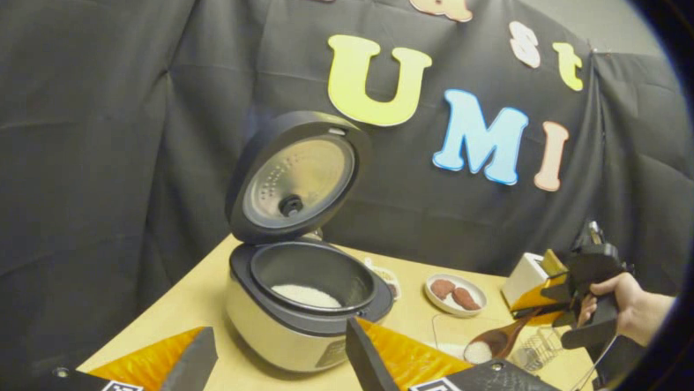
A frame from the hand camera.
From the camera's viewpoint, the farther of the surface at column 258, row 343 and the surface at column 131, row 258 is the surface at column 131, row 258.
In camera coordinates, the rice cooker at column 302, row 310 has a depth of 36.0 centimetres.
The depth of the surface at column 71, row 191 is 47.8 centimetres.
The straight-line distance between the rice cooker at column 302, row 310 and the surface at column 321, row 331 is 4.5 centimetres.
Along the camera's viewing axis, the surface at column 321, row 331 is 33.6 centimetres out.
